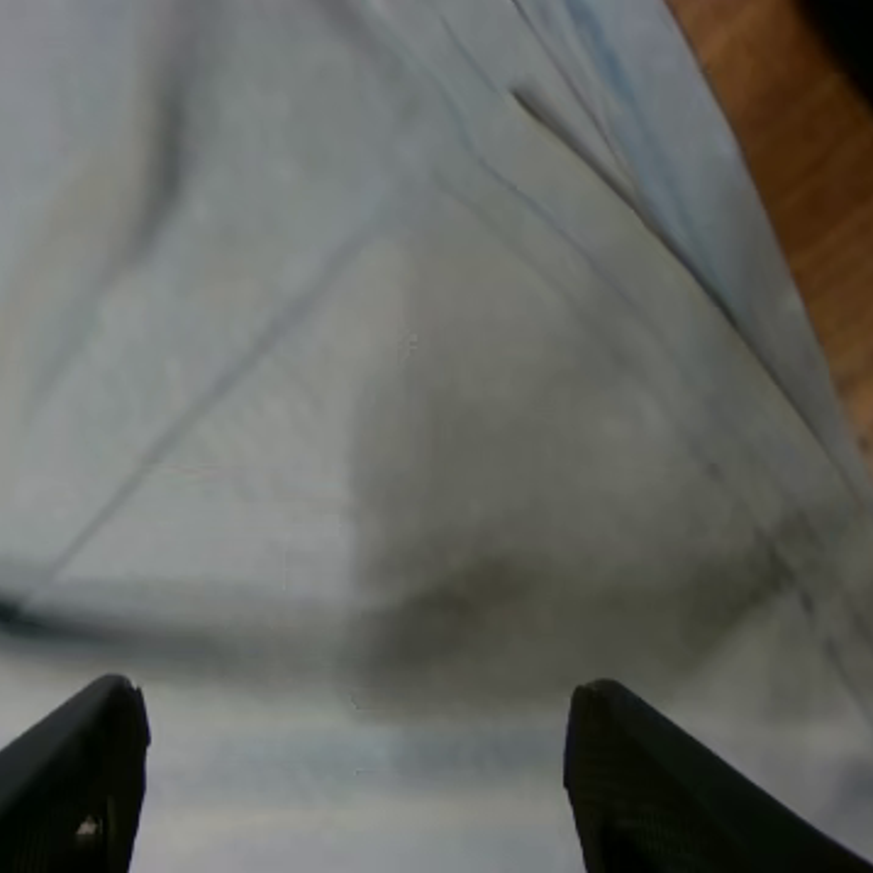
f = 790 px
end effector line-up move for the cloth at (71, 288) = 6 cm left and 3 cm up
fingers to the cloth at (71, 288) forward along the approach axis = 8 cm
